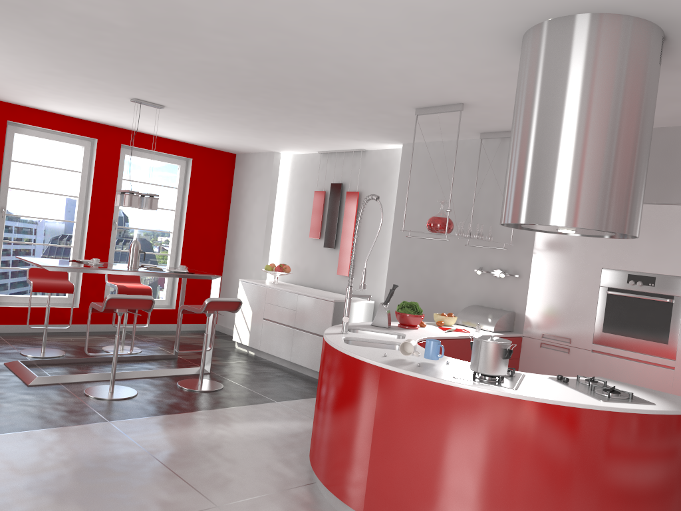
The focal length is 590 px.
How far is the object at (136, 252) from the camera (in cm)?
574.5
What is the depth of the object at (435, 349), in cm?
318.7
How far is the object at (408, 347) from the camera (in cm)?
321.0
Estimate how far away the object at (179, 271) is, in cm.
579.4
